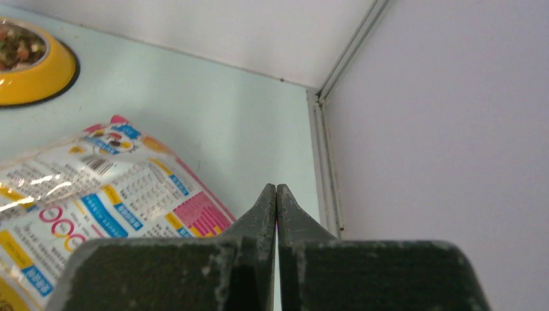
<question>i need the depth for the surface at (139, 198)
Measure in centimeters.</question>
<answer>Approx. 32.5cm.</answer>
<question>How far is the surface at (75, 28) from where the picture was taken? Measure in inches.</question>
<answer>Approx. 24.3in.</answer>
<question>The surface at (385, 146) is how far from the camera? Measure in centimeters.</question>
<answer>Approx. 52.5cm.</answer>
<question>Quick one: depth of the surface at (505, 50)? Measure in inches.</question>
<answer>Approx. 13.6in.</answer>
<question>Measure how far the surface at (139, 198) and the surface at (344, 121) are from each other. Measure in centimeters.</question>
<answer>Approx. 50.8cm.</answer>
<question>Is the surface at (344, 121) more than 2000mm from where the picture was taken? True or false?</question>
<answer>False.</answer>
